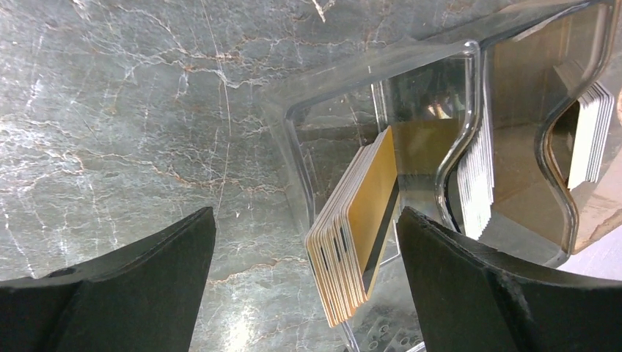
1. Distance of the surface at (32, 24) from the lens? Answer in a sentence.
I'd estimate 11.7 cm.
2. Based on this photo, what's the distance between the surface at (32, 24) and the surface at (161, 21)? Tell me briefly.
Best guess: 4.4 cm.
3. I'm trying to figure out if the surface at (235, 135) or the surface at (161, 21) is closer to the camera. Which? Tell me briefly.
The surface at (161, 21), I think.
4. quick q: the surface at (145, 172) farther from cam than the surface at (290, 270)? (yes/no)
No
5. Tell me which of the surface at (584, 108) and the surface at (103, 40) is more distant from the lens. Answer in a sentence.
I think the surface at (584, 108).
6. Could you tell me how far apart the surface at (290, 270) and the surface at (235, 135) really are? Tell me briefly.
Roughly 9.6 cm in a straight line.
